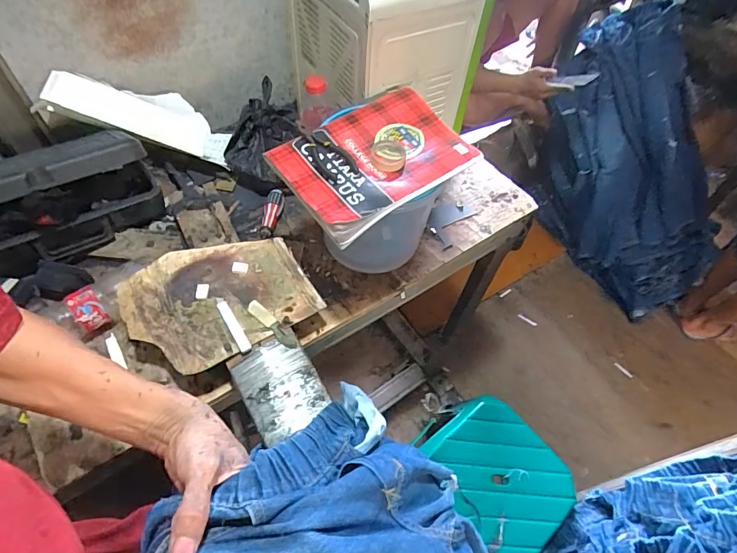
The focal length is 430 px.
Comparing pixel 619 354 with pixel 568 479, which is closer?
pixel 568 479

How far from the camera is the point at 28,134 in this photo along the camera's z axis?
2.470ft

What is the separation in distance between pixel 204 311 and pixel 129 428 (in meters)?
0.230

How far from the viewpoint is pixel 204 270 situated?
2.039ft

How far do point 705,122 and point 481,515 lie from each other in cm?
245.3

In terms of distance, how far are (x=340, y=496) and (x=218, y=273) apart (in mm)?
373

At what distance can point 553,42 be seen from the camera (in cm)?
169.1

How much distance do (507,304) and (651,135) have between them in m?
0.767

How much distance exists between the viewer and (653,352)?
171.4 cm

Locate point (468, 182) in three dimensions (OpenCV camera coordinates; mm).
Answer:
(201, -188, 861)

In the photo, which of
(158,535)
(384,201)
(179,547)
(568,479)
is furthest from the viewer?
(568,479)

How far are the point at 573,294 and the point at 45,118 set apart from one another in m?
1.755

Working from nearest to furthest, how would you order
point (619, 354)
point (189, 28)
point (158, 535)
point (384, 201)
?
1. point (158, 535)
2. point (384, 201)
3. point (189, 28)
4. point (619, 354)

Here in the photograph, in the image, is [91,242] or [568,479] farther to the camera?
[568,479]

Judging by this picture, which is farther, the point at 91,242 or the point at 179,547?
the point at 91,242

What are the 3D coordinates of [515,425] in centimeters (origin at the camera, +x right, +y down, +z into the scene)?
(33.9, 34.2, 98.9)

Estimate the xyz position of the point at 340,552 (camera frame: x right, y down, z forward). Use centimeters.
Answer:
(-2.1, 21.2, 33.1)

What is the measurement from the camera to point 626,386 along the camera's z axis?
1.582 meters

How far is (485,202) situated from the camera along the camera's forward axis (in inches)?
33.05

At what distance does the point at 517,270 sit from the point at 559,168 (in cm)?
44.1

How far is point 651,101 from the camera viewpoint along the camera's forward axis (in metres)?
1.431

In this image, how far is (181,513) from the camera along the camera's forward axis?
1.015ft

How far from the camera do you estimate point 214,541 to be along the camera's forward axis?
32.1cm
